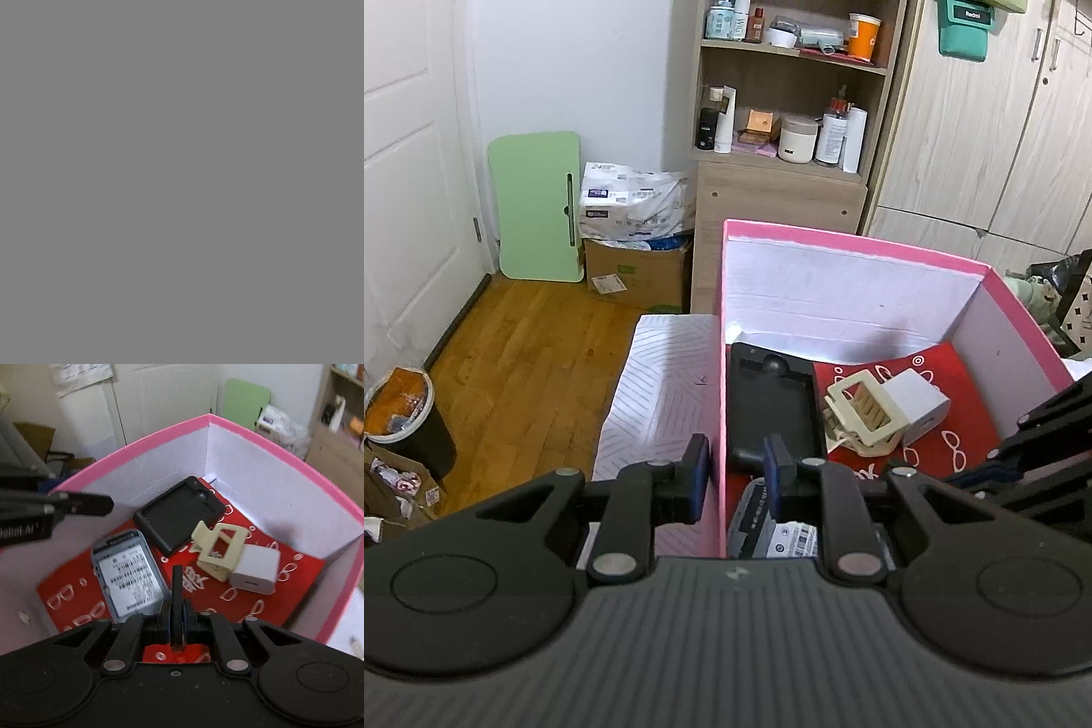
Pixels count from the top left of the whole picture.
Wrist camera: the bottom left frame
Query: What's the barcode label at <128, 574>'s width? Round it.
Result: about 2 inches
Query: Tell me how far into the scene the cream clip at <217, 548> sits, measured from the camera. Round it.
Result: about 8 inches
